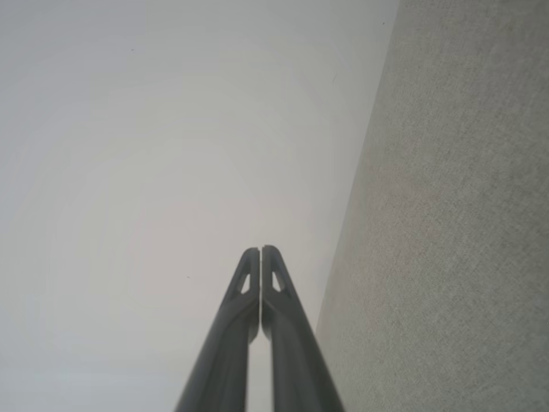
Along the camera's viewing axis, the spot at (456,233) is 207 mm out.
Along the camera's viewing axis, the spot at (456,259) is 207 mm out.
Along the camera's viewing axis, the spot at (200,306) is 706 mm out.
